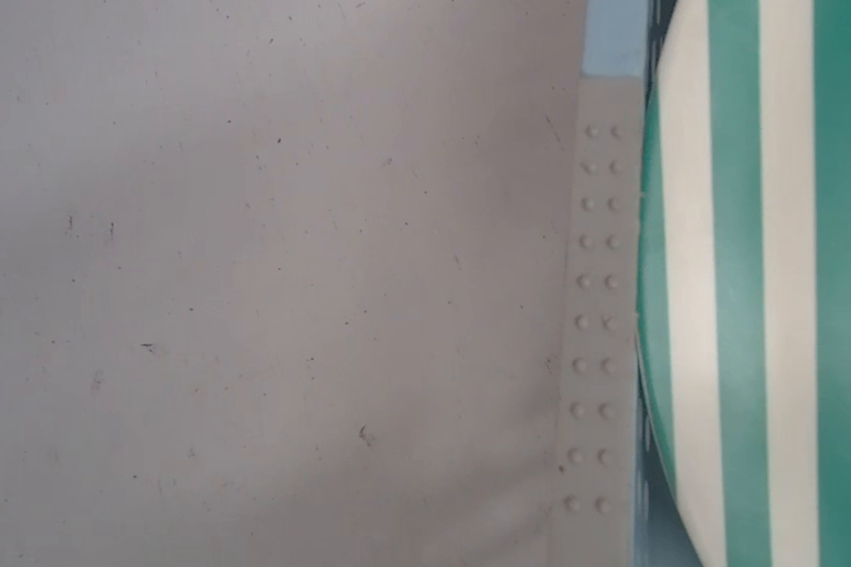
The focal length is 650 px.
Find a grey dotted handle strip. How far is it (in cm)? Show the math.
Pixel: (595, 440)
Edges: (563, 332), (635, 336)
Span in pixels = √((635 − 563)² + (336 − 332)²) = 72 px
Physical span ≈ 1.2 cm
Distance = focal length × physical span ÷ span in pixels = 650 × 1.2 ÷ 72 = 10.8 cm
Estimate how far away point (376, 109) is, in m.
0.221
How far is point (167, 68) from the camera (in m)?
0.240
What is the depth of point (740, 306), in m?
0.126
